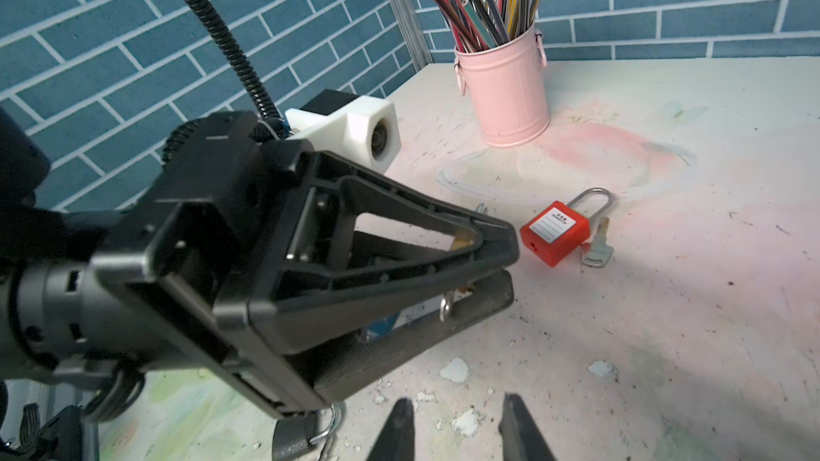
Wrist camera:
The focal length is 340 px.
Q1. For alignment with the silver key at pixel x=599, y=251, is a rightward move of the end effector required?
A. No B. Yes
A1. B.

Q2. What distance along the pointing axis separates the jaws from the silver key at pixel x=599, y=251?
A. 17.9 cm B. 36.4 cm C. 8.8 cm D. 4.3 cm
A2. A.

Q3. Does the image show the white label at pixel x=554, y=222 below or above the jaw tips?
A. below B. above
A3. B.

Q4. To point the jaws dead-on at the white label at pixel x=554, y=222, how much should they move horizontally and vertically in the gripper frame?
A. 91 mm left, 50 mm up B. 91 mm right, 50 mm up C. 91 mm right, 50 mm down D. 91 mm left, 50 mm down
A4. C.

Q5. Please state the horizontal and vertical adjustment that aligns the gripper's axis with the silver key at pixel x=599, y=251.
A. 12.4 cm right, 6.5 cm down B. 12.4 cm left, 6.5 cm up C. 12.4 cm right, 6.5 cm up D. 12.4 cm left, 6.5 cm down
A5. A.

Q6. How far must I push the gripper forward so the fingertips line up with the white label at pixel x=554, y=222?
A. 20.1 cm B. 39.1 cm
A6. A.

